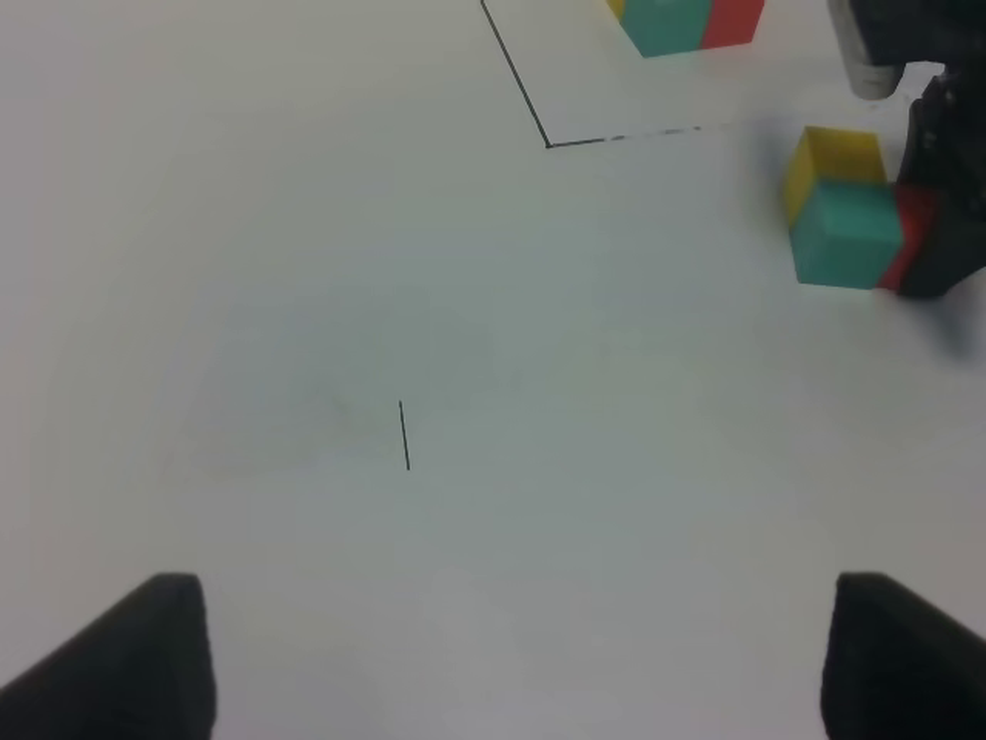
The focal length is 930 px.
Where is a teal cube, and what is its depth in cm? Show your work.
Pixel: (848, 235)
Opposite edges: (793, 229), (903, 240)
Apparent size = sqrt((903 - 793)^2 + (240 - 229)^2) = 111 px
Real size ≈ 5.6 cm
Distance from the camera = focal length * real size / apparent size = 930 * 5.6 / 111 = 46.9 cm
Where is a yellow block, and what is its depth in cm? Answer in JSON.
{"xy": [829, 153], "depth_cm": 49.1}
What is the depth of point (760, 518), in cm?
40.7
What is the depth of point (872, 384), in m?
0.455
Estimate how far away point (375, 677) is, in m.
0.354
